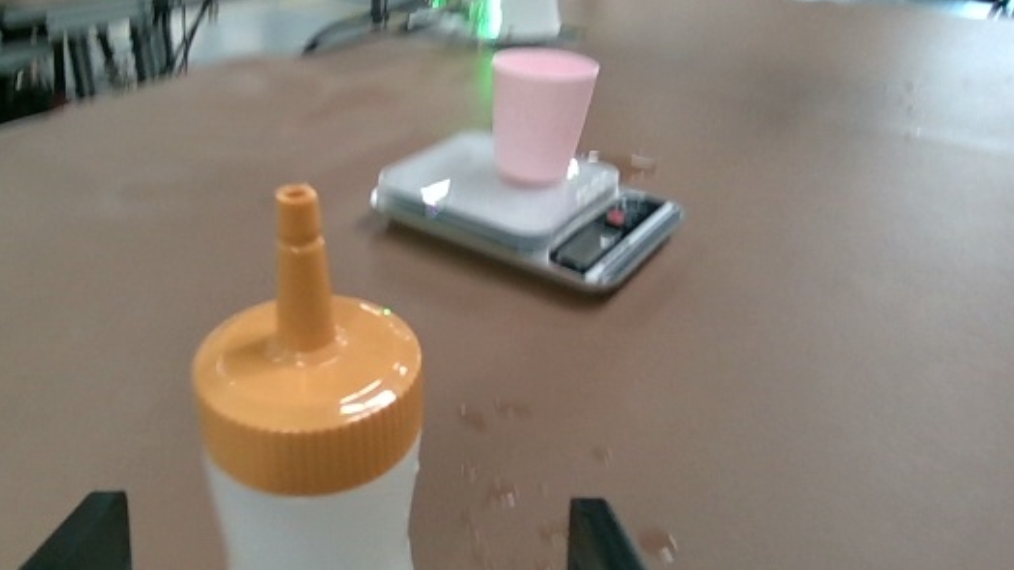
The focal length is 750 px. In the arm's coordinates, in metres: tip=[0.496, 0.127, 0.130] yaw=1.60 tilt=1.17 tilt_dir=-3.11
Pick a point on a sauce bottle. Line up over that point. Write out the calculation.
Sauce bottle: pixel (308, 412)
Going straight down, the gripper lands at: (355, 511)
Offset right in the image ~ -0.009 m
Offset up in the image ~ 0.004 m
Image right, in the arm's axes = (cos(yaw), sin(yaw)) = (cos(1.60), sin(1.60)) = (-0.029, 1.000)
Image up, in the arm's axes = (-sin(yaw), cos(yaw)) = (-1.000, -0.029)
Move = offset right * image right + offset up * image up = -0.009 * (-0.029, 1.000) + 0.004 * (-1.000, -0.029) = (-0.004, -0.009) m
Goal = tip + move = (0.496, 0.127) + (-0.004, -0.009) = (0.492, 0.118) m
Distance to move = sqrt((-0.004)**2 + (-0.009)**2) = 0.010 m
Lined up to begin with (within 0.02 m)? 0.010 < 0.02, so yes
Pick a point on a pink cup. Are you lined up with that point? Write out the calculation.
Pink cup: pixel (545, 114)
Going straight down, the gripper lands at: (355, 511)
Offset right in the image ~ 0.114 m
Offset up in the image ~ 0.380 m
Image right, in the arm's axes = (cos(yaw), sin(yaw)) = (cos(1.60), sin(1.60)) = (-0.029, 1.000)
Image up, in the arm's axes = (-sin(yaw), cos(yaw)) = (-1.000, -0.029)
Move = offset right * image right + offset up * image up = 0.114 * (-0.029, 1.000) + 0.380 * (-1.000, -0.029) = (-0.383, 0.103) m
Goal = tip + move = (0.496, 0.127) + (-0.383, 0.103) = (0.113, 0.230) m
Distance to move = sqrt((-0.383)**2 + 0.103**2) = 0.397 m
Lined up (within 0.02 m)? 0.397 >= 0.02, so no
